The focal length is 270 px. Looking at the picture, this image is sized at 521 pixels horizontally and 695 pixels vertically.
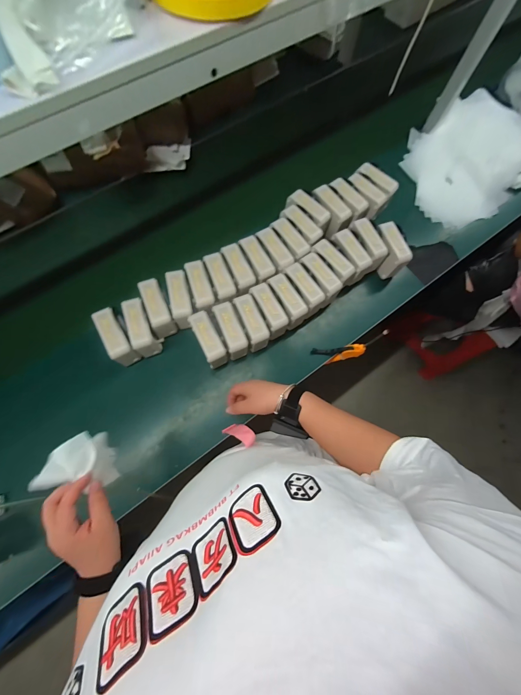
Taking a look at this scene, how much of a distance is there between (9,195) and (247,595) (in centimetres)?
102.3

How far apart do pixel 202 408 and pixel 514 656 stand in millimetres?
610

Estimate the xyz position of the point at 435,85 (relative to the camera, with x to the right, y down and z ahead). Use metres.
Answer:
(0.589, -0.880, 0.917)

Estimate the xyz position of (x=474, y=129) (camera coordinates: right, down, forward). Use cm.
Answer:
(68.2, -69.6, 87.0)

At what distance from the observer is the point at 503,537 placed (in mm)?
190

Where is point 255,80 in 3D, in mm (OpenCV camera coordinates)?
(-16, -908, 929)

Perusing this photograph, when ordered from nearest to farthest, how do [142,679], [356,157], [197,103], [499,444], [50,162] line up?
[142,679] → [50,162] → [197,103] → [356,157] → [499,444]

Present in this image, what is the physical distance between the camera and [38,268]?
850 millimetres

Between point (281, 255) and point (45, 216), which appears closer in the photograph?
point (281, 255)

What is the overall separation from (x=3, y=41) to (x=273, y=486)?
58.5 centimetres

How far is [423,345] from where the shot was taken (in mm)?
1258

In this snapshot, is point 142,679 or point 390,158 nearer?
point 142,679

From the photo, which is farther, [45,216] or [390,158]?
[390,158]

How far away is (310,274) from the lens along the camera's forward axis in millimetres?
681

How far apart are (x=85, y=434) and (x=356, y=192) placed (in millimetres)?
840

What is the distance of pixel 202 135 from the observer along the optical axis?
91.7cm

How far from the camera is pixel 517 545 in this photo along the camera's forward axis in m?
0.181

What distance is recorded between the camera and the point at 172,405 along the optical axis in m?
0.783

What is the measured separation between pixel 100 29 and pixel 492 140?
42.95 inches

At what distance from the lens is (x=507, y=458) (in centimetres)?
131.0

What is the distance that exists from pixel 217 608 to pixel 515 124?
139.2 cm

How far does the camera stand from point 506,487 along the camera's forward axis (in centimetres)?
130.1

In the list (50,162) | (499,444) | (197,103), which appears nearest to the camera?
(50,162)
